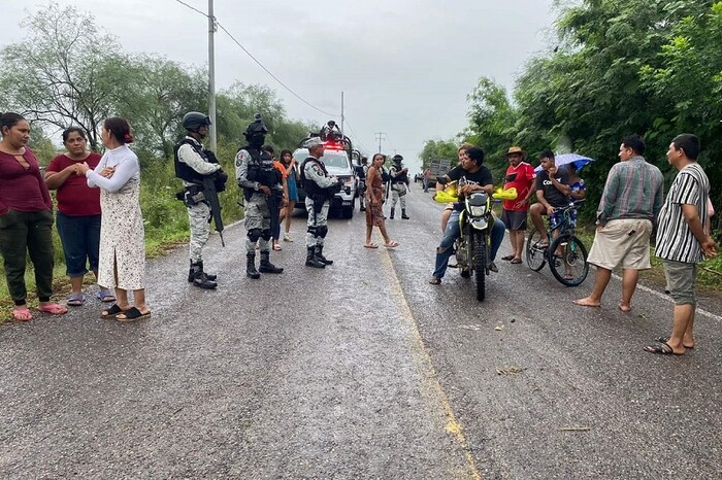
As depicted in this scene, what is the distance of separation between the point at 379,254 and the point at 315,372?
16.4ft

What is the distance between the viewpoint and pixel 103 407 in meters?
3.08

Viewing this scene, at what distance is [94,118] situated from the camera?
83.3 feet

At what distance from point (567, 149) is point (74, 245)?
1052cm

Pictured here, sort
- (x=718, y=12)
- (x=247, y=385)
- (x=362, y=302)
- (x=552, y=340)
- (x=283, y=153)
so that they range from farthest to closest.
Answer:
(x=283, y=153), (x=718, y=12), (x=362, y=302), (x=552, y=340), (x=247, y=385)

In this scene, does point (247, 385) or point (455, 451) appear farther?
point (247, 385)

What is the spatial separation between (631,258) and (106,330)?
5270 mm

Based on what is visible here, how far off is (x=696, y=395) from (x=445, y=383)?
172 cm

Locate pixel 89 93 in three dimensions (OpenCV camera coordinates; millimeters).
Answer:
(-13598, -7354, 24859)

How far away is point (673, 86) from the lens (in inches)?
314

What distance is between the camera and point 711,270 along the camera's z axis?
7.26 metres

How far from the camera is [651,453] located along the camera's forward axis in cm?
269

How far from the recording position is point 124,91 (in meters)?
25.5

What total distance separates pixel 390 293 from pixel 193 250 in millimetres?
2443

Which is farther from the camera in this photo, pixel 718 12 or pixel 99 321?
pixel 718 12

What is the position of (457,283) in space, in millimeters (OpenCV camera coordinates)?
(1263, 574, 6508)

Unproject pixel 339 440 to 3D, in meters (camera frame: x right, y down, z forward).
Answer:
(-0.12, 1.12, 2.76)

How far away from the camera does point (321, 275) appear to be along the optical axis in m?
6.85

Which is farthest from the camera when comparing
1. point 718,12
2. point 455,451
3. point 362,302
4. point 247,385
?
point 718,12

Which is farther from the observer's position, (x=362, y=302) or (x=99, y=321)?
(x=362, y=302)

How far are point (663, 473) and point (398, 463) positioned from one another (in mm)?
1341

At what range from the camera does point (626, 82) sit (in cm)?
991

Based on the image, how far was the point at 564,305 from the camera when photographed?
5.57 metres
